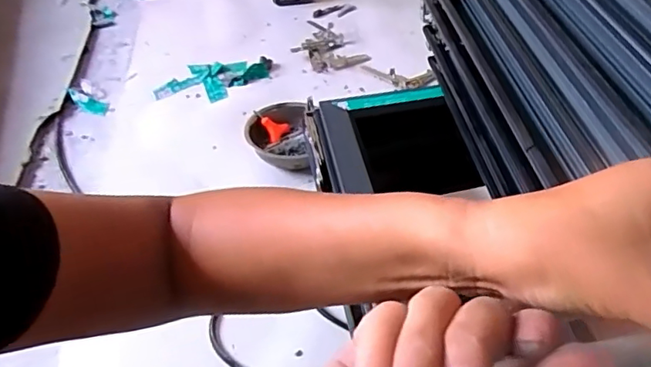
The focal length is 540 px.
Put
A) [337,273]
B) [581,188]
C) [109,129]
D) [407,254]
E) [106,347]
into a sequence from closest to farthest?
[581,188] < [407,254] < [337,273] < [106,347] < [109,129]

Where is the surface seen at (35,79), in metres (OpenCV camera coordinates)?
(-0.633, -0.235, 1.312)

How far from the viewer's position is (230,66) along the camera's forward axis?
1343 millimetres

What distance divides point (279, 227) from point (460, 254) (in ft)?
0.379

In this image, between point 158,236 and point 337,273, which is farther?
point 158,236

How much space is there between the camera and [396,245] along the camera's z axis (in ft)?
0.786

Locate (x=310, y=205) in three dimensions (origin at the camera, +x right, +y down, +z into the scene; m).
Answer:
(-0.007, 0.011, 0.292)

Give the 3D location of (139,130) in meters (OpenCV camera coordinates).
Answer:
(-0.393, -0.117, 1.246)

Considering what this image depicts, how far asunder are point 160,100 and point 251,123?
253 millimetres

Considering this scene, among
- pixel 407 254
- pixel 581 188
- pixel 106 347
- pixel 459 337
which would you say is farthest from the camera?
pixel 106 347

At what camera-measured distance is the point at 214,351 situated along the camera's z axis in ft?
2.762

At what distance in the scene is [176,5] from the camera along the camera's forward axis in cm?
160.9

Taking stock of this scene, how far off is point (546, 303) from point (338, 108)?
1.898 feet

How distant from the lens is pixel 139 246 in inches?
13.97

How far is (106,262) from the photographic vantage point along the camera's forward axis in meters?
0.344

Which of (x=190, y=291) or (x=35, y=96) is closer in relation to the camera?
(x=190, y=291)

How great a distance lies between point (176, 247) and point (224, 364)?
52.0 centimetres

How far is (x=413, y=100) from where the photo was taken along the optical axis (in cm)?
75.5

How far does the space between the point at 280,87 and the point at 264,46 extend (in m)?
0.186

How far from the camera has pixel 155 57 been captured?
1398 millimetres

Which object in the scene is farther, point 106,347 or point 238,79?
point 238,79

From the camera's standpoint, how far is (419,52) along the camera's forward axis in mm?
1365

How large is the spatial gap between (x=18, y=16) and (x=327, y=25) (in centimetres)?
80.2
